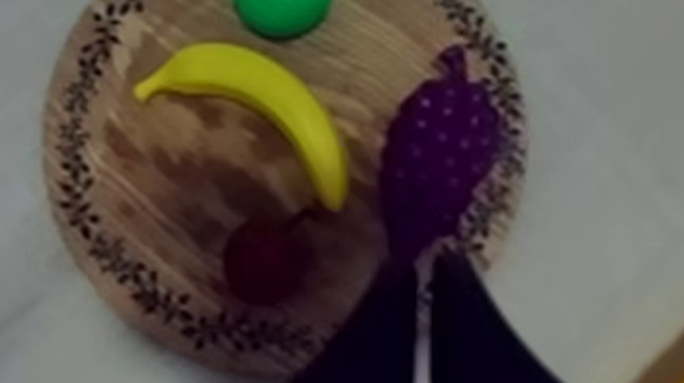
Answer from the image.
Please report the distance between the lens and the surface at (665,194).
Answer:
Approximately 49.0 cm
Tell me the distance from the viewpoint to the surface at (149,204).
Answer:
Approximately 45.5 cm
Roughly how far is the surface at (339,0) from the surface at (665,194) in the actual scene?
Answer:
Approximately 25.9 cm
